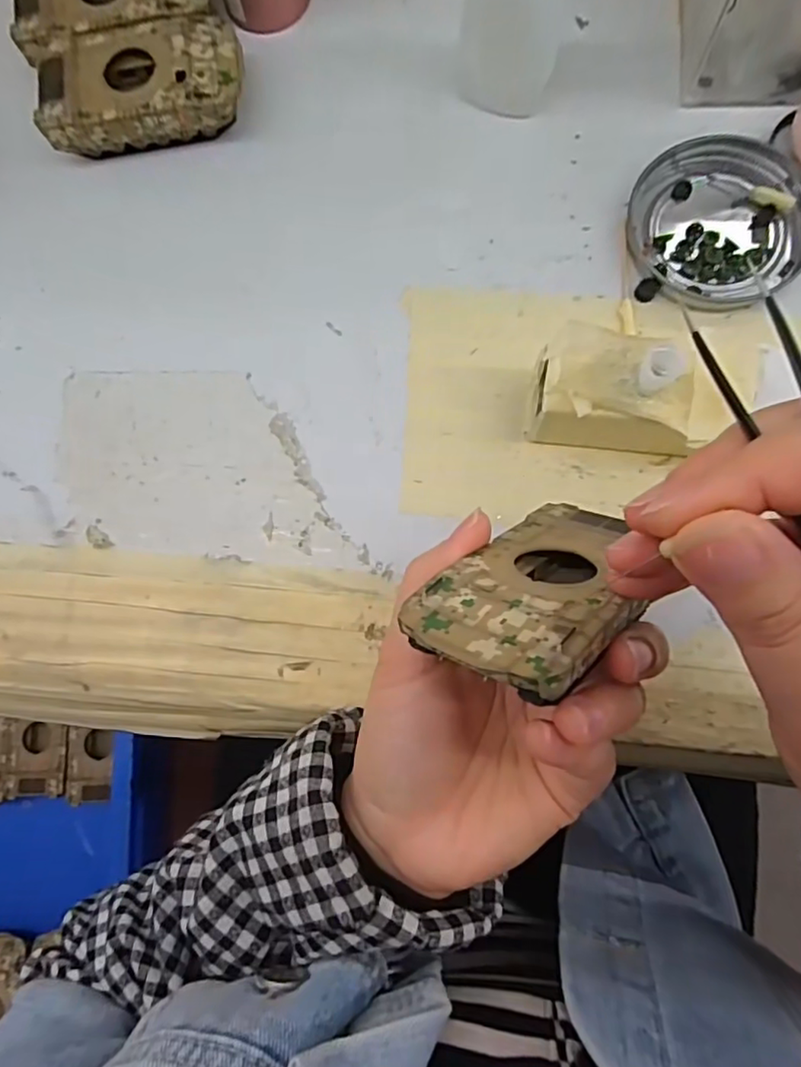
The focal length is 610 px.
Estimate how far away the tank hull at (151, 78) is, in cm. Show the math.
Edge pixels: (33, 113), (243, 76)
Physical span ≈ 10.4 cm
Span in the image = √((243 − 33)² + (113 − 76)²) = 213 px
Depth = focal length × physical span ÷ span in the image = 610 × 10.4 ÷ 213 = 29.8 cm
